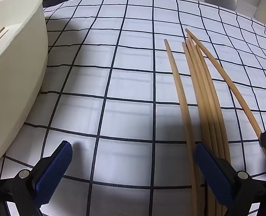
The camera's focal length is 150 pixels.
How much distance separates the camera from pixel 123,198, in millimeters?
103 millimeters
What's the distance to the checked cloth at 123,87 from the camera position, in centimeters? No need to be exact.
15 centimeters
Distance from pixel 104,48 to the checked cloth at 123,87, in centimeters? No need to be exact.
7 centimeters
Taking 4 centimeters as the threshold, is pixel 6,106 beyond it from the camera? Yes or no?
yes
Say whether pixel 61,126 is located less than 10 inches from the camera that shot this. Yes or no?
yes
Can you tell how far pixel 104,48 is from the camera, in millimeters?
180 millimeters
